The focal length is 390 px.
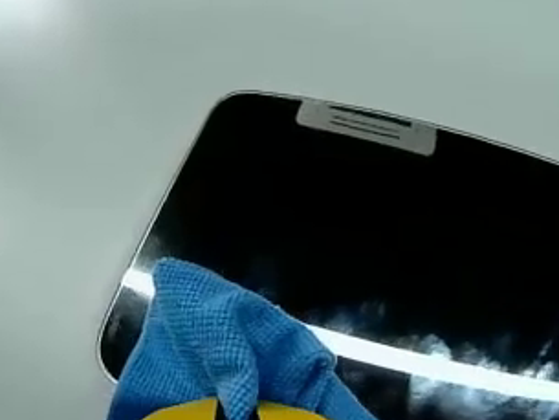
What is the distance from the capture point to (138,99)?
0.738 feet

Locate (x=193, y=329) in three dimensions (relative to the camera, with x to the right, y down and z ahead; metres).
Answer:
(-0.026, 0.036, 0.111)

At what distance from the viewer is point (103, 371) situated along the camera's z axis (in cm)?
13.8

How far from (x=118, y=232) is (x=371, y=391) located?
135 millimetres

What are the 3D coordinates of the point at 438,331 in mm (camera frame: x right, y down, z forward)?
(63, 45, 135)

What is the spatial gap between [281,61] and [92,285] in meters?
0.169

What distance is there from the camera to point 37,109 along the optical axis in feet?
0.785

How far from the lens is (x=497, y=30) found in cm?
23.3

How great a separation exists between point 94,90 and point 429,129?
0.215 meters

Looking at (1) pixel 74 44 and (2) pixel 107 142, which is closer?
(2) pixel 107 142

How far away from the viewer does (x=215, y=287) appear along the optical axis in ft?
0.405

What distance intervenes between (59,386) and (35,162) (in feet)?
0.477

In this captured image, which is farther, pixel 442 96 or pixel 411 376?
pixel 442 96

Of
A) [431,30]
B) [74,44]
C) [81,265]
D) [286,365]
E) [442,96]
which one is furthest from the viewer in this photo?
[74,44]

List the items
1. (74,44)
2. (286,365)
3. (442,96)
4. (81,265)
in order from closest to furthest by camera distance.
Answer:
(286,365) < (81,265) < (442,96) < (74,44)

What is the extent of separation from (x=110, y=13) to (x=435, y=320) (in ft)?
1.138

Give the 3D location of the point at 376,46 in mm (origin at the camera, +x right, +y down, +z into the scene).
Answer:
(65, -104, 228)

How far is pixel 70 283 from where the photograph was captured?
0.165 metres

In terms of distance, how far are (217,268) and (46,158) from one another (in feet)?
0.472

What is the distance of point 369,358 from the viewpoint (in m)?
0.133

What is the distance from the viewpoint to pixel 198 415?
0.089 meters

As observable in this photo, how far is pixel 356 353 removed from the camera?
134 mm

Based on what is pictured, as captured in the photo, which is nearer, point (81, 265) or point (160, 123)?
point (81, 265)
